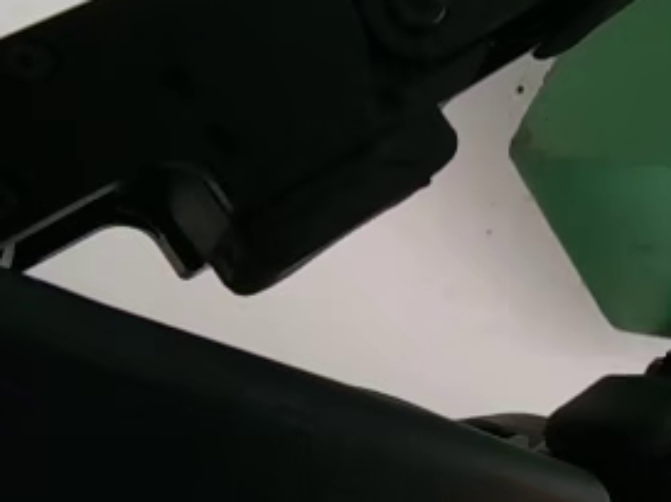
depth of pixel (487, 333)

Roughly 335 millimetres.

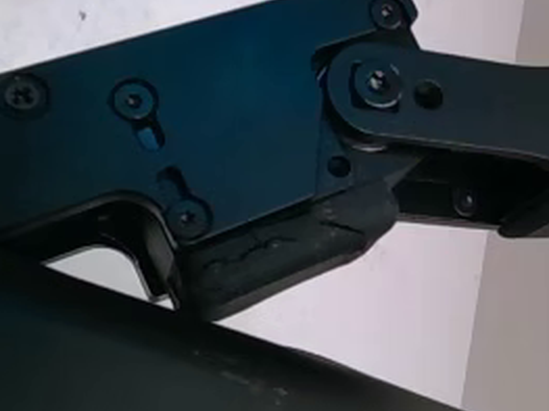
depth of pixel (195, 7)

Roughly 389 millimetres.

